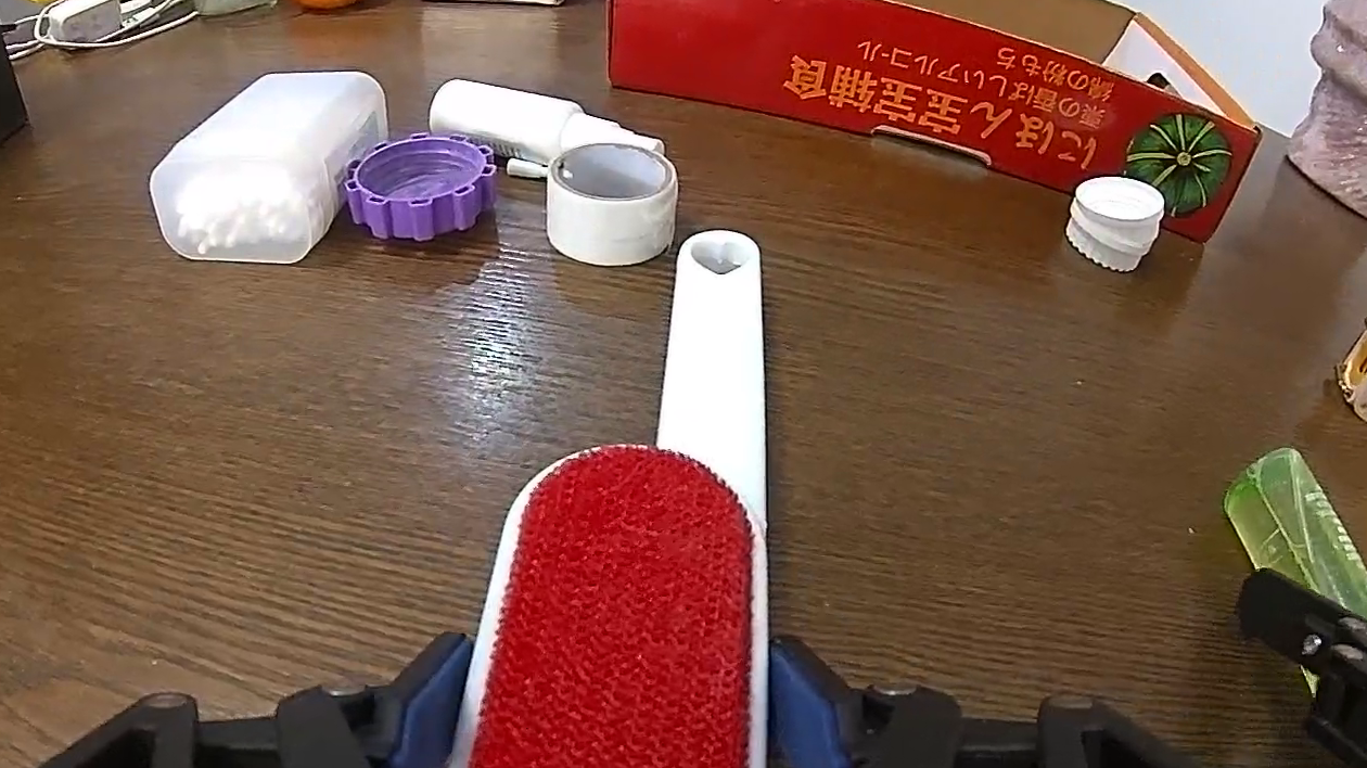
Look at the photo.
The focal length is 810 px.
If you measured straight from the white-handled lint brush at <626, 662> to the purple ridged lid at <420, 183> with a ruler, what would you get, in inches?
8.3 inches

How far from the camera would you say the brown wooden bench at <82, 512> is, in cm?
18.6 centimetres

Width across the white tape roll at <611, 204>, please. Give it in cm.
4.3 centimetres

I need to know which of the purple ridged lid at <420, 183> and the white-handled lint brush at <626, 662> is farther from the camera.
the purple ridged lid

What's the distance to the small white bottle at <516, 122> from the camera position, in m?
0.292 metres

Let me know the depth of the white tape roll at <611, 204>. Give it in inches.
9.8 inches

